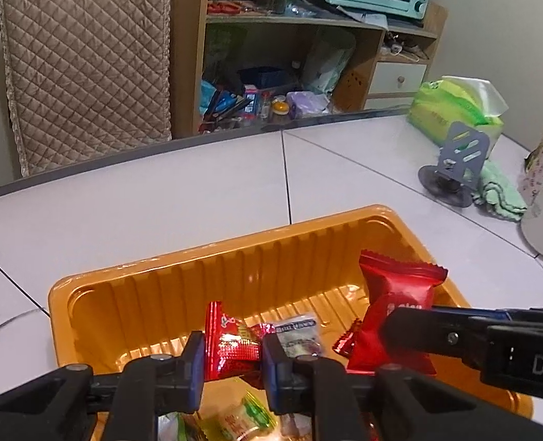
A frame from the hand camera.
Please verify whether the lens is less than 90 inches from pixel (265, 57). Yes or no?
yes
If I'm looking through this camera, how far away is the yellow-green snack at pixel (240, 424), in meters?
0.223 meters
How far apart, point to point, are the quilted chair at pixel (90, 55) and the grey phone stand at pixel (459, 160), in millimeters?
841 millimeters
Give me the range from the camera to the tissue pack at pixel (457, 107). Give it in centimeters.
54.5 centimeters
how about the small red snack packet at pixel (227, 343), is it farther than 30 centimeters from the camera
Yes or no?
no
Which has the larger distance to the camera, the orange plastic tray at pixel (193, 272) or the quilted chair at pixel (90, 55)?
the quilted chair
